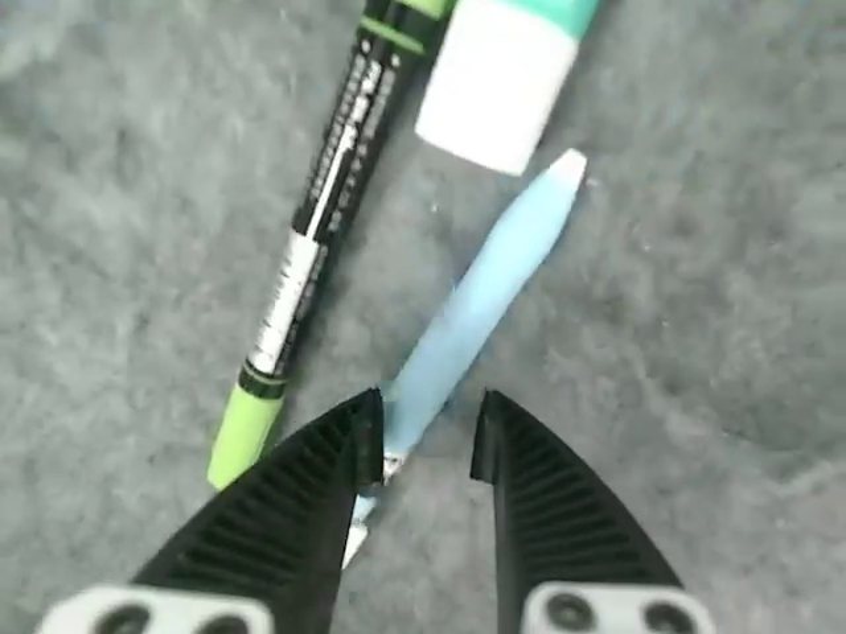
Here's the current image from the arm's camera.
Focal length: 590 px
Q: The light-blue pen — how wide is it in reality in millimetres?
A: 11 mm.
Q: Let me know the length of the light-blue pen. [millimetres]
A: 72 mm.
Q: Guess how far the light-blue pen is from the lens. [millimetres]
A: 118 mm.
